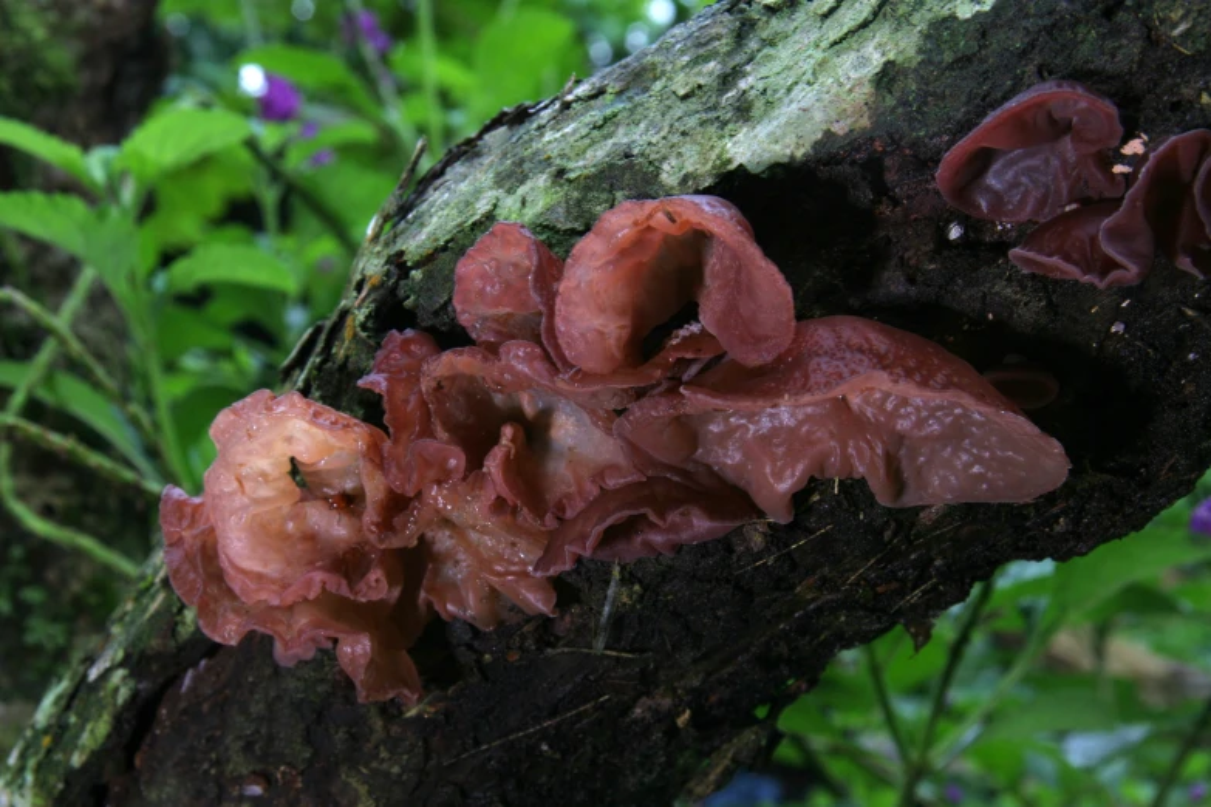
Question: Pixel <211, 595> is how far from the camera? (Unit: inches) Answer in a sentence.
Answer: The camera's distance to pixel <211, 595> comes out to 8.6 inches.

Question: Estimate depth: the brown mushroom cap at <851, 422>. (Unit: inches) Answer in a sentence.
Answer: The brown mushroom cap at <851, 422> lies at roughly 7.6 inches from the camera.

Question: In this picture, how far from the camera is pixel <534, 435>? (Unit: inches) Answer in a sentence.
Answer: The camera's distance to pixel <534, 435> comes out to 8.2 inches.

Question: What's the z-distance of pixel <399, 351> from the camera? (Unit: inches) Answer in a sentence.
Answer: The camera sees pixel <399, 351> at a depth of 8.2 inches.

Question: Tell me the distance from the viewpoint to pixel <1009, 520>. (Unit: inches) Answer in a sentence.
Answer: From the viewpoint of this photo, pixel <1009, 520> is 8.2 inches away.

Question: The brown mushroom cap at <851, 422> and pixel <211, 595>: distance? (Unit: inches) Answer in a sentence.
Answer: The direct distance between the brown mushroom cap at <851, 422> and pixel <211, 595> works out to 4.2 inches.

